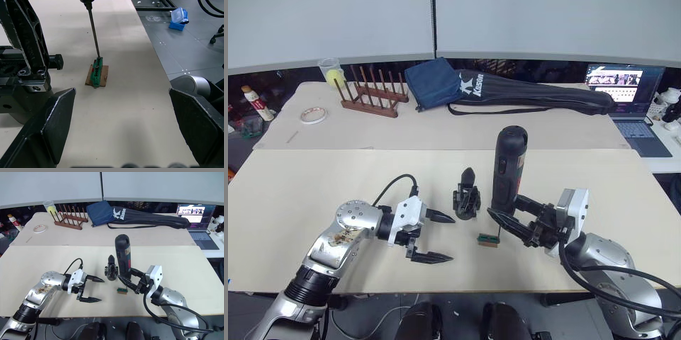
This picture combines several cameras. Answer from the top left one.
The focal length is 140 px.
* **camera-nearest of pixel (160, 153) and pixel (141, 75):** pixel (160, 153)
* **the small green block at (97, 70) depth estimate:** 18.2 cm
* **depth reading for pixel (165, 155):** 12.7 cm
